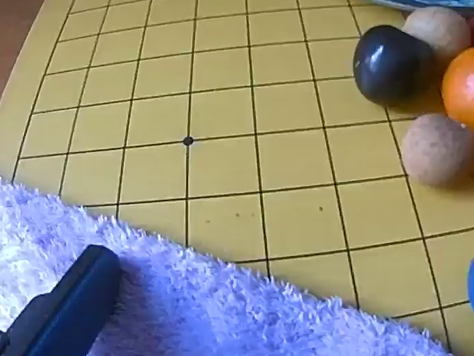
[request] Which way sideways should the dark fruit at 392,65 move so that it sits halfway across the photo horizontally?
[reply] left
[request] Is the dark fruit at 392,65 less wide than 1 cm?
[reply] No.
